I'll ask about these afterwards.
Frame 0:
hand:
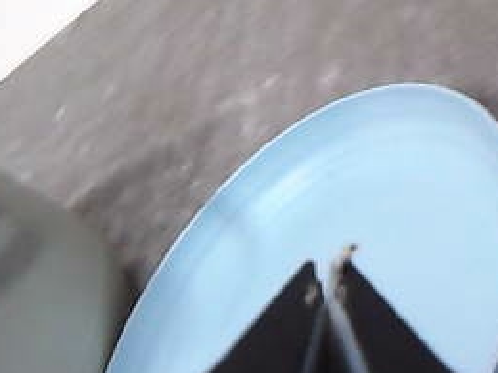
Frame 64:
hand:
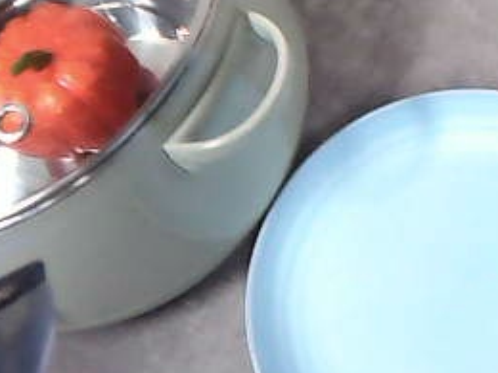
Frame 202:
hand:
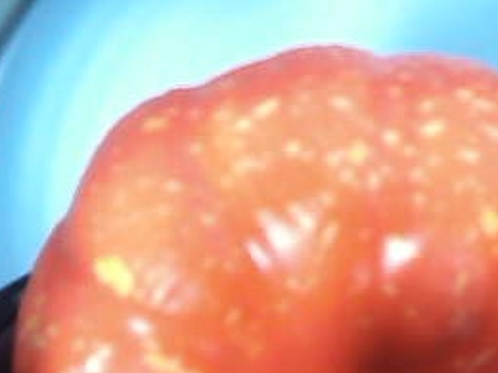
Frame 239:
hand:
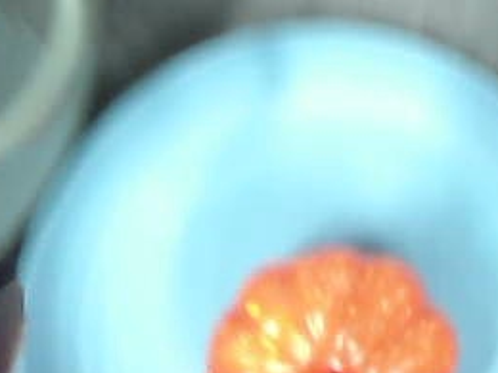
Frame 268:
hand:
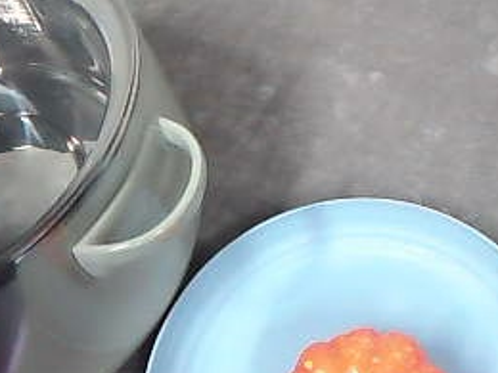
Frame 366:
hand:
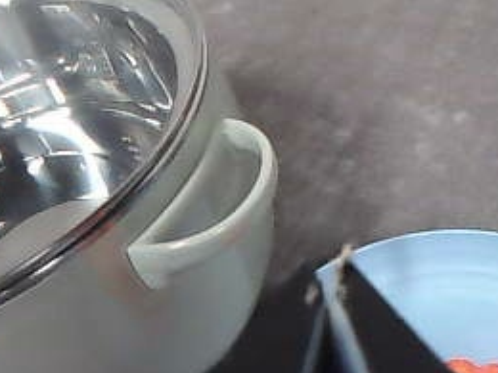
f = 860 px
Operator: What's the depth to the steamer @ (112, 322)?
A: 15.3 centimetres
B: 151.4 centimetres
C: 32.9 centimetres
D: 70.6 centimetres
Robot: C
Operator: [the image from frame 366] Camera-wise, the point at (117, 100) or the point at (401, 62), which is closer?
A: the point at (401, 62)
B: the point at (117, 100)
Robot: B
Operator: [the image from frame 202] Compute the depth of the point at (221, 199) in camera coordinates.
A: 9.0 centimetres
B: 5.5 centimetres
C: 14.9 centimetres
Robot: A
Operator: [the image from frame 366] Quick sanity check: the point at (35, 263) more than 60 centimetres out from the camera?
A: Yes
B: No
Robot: B
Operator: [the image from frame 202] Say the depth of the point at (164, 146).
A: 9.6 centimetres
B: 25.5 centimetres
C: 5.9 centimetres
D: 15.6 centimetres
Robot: A
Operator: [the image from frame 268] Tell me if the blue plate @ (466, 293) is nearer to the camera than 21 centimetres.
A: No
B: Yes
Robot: A
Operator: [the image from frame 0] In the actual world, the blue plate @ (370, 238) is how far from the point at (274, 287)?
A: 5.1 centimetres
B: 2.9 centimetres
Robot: A
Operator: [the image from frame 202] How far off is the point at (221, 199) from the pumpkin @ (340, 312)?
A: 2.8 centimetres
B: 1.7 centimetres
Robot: B
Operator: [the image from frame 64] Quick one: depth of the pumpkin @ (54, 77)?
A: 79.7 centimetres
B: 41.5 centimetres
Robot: B
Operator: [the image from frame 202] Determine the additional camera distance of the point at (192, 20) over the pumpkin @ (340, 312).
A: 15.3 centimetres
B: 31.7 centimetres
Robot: A
